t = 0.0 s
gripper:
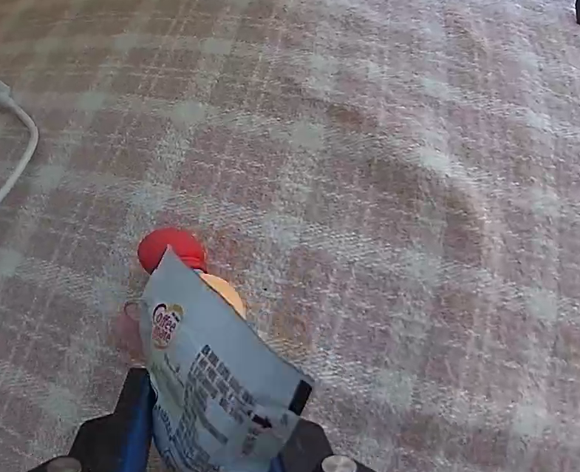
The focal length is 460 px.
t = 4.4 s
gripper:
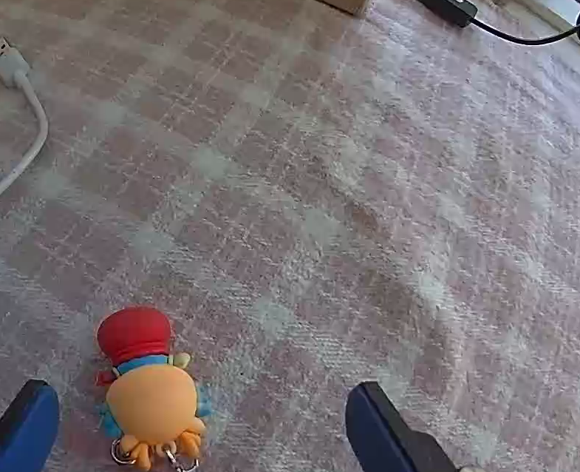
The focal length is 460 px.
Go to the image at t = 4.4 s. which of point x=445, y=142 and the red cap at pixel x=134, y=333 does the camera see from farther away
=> point x=445, y=142
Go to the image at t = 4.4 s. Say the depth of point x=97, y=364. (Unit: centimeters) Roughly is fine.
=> 13
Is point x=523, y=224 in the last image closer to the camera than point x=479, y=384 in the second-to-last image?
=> No.
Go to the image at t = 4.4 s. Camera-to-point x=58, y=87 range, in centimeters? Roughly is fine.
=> 17
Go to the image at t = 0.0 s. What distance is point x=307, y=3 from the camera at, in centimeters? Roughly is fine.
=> 20
